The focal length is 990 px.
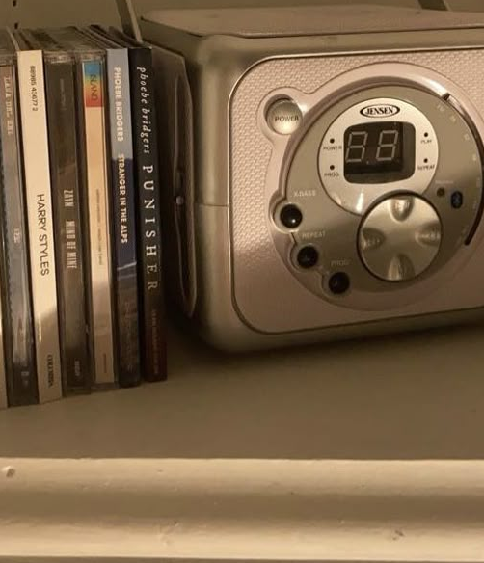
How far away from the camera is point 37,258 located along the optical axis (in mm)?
472

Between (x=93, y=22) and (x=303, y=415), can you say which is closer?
(x=303, y=415)

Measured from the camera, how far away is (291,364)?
1.74 ft

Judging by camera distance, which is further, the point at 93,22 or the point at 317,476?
the point at 93,22

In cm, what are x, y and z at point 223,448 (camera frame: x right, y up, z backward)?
(-1, -7, -44)

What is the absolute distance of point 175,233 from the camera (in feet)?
1.74

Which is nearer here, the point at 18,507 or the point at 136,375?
the point at 18,507

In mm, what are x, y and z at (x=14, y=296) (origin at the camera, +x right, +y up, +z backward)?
(-108, -7, -474)

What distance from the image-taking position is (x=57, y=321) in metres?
0.48

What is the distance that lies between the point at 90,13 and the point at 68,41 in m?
0.31

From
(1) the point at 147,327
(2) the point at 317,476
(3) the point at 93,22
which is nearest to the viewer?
(2) the point at 317,476

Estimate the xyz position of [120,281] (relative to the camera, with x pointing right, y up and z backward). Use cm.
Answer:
(-6, 0, -49)

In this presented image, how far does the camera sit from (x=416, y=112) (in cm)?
51

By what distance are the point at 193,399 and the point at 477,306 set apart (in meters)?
0.18

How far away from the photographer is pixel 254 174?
19.4 inches

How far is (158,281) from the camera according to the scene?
500 mm

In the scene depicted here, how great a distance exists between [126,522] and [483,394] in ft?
0.62

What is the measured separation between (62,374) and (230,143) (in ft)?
0.46

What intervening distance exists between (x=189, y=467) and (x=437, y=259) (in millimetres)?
190

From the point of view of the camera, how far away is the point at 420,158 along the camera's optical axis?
0.52 metres

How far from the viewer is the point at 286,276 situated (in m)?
0.51

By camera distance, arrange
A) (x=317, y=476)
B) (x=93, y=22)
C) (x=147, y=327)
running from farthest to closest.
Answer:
(x=93, y=22) → (x=147, y=327) → (x=317, y=476)

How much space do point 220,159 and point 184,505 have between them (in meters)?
0.17
